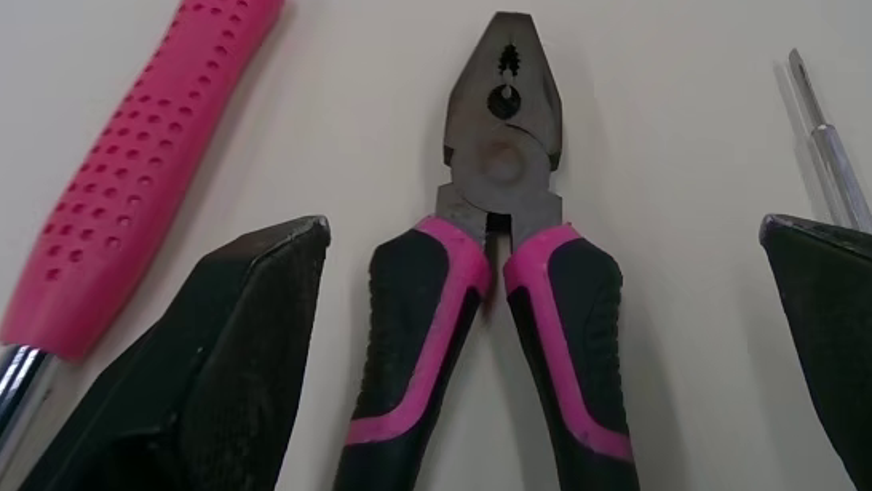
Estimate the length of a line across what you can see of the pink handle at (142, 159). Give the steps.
Real size ≈ 2.1 cm
Endpoints: (101, 136), (186, 185)
Size in the image = √((186 − 101)² + (185 − 136)²) = 98 px
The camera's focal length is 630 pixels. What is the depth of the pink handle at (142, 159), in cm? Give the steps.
Distance = focal length × real size ÷ size in the image = 630 × 2.1 ÷ 98 = 13.5 cm
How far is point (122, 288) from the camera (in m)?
0.126
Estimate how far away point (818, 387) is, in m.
0.085
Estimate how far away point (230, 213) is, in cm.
14.1
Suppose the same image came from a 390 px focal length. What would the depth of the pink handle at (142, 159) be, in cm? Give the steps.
Distance = focal length × real size ÷ size in the image = 390 × 2.1 ÷ 98 = 8.4 cm
